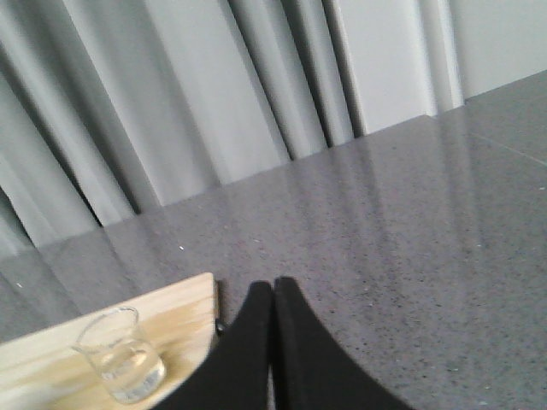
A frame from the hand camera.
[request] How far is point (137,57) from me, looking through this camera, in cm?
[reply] 67.1 cm.
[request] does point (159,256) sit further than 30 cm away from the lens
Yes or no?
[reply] Yes.
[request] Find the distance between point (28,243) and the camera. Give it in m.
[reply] 0.762 m.
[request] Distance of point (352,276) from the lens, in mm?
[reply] 414 mm.
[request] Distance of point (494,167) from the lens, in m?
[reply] 0.513 m.
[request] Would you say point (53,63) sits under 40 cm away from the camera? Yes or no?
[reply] No.
